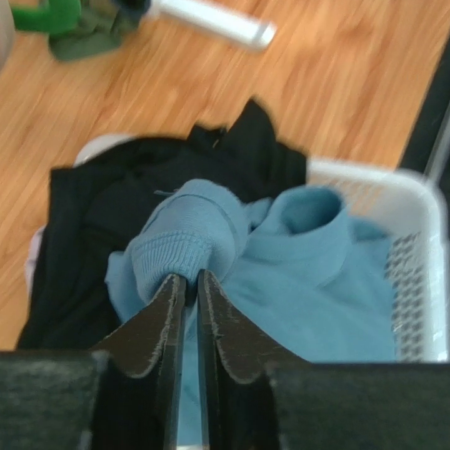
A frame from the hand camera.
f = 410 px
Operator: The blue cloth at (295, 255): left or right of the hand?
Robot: The blue cloth at (295, 255)? right.
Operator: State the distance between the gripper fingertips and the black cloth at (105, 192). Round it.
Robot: Around 20 centimetres, I'd say.
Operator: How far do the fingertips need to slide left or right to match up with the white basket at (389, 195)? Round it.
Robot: Close to 19 centimetres to the right.
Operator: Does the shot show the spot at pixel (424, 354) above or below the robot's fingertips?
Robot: In the shot, the spot at pixel (424, 354) is below the robot's fingertips.
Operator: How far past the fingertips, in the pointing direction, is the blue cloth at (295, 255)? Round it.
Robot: Roughly 9 centimetres.
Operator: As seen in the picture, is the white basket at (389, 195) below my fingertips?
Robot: No.
